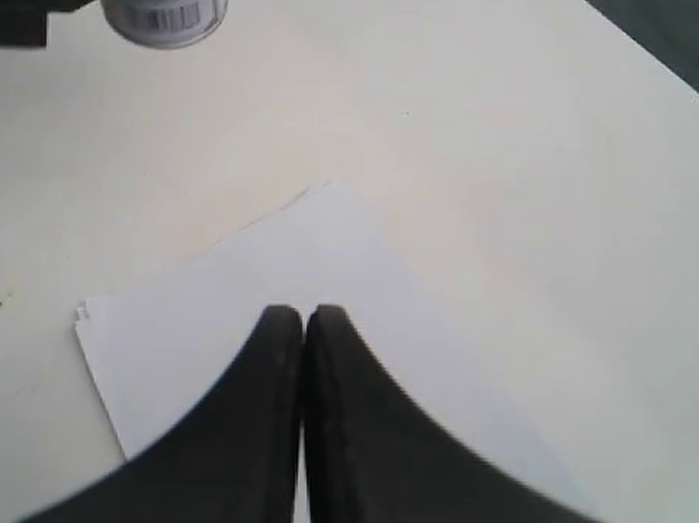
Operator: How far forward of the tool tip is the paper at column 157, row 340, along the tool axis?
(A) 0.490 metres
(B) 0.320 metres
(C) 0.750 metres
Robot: B
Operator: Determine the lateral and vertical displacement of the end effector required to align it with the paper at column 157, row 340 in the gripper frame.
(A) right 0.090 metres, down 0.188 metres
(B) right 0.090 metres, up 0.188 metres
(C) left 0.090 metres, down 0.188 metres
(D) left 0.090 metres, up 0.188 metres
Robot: C
